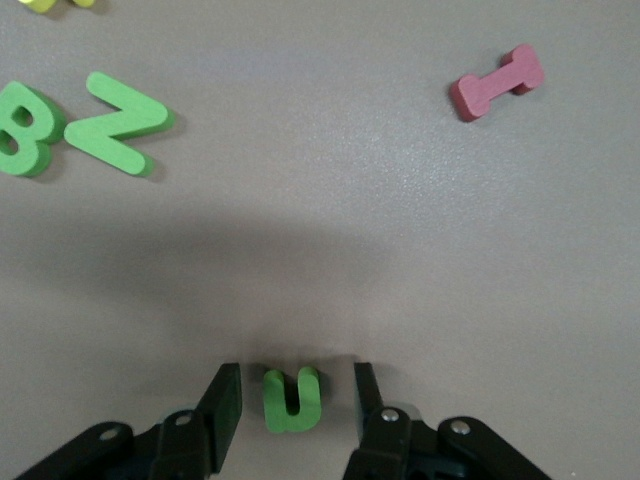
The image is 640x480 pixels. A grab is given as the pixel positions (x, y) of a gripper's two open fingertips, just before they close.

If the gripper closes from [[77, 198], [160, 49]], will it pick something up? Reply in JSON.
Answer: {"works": true}

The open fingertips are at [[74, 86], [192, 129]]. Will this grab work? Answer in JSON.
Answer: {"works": true}

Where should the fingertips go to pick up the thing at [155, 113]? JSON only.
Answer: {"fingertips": [[98, 35], [148, 213]]}

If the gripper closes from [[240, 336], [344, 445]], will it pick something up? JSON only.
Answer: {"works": true}

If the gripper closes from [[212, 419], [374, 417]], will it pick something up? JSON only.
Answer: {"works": true}

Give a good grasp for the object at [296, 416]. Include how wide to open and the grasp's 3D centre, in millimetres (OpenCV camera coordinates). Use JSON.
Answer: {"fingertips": [[240, 397], [347, 392]], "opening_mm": 44, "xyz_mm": [-12, 63, 159]}

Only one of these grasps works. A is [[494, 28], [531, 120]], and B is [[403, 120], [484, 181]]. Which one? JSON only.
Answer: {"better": "A", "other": "misses"}

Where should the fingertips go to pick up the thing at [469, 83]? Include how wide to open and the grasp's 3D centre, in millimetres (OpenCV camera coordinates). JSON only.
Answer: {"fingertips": [[444, 120], [545, 52]], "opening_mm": 48, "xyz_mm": [68, -61, 151]}

